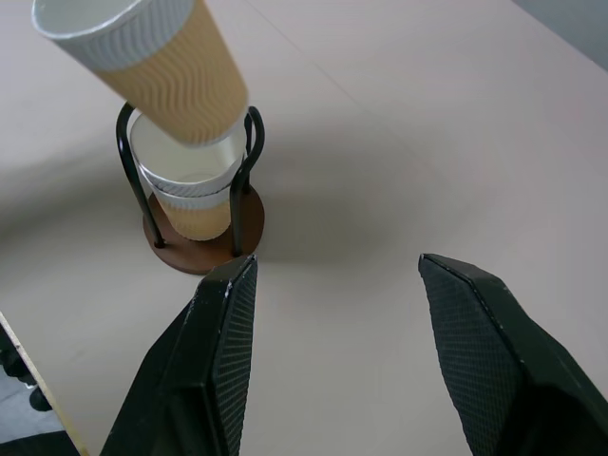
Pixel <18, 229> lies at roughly 31.2 centimetres from the camera.
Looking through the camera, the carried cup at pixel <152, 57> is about 15.4 centimetres away.
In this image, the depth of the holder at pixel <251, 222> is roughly 33.7 centimetres.
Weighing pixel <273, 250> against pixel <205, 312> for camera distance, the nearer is pixel <205, 312>.
